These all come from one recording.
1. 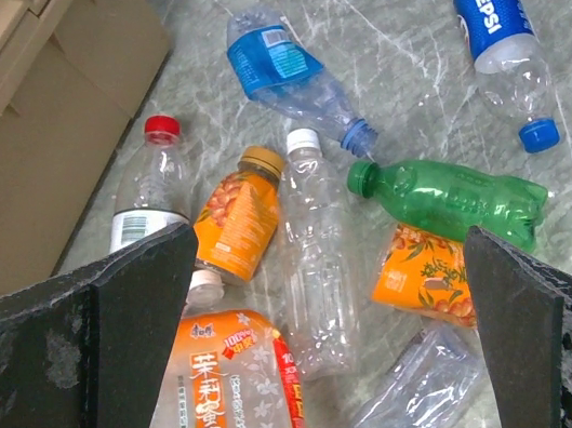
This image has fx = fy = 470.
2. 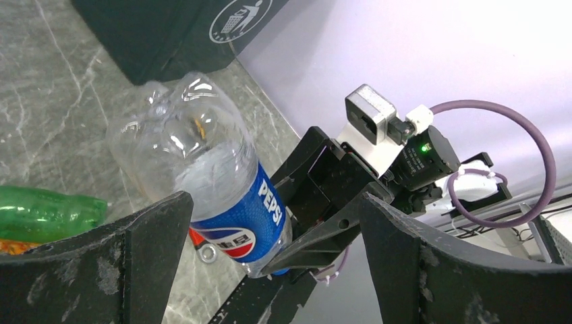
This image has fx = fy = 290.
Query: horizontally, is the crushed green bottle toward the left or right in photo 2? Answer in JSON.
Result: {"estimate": "left"}
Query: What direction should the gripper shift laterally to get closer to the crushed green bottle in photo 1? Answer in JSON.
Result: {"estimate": "right"}
